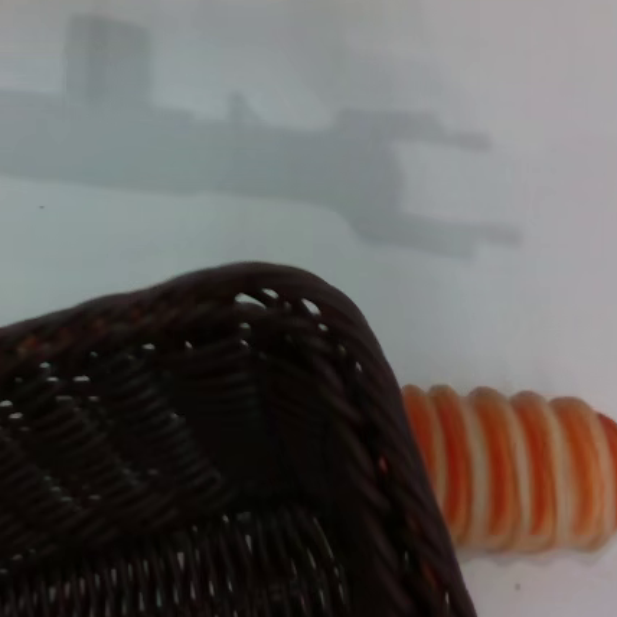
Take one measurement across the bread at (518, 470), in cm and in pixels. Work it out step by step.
True span ~ 5.9 cm
Edges: (518, 394), (518, 552)
Span in the image = 552 - 394 = 158 px
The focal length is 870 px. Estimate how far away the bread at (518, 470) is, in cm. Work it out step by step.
Distance = focal length * true span / span in the image = 870 * 5.9 / 158 = 32.5 cm
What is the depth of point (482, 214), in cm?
45.2
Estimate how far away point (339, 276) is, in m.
0.412
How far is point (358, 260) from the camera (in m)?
0.419
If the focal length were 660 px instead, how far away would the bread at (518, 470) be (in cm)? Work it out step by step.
Distance = focal length * true span / span in the image = 660 * 5.9 / 158 = 24.6 cm
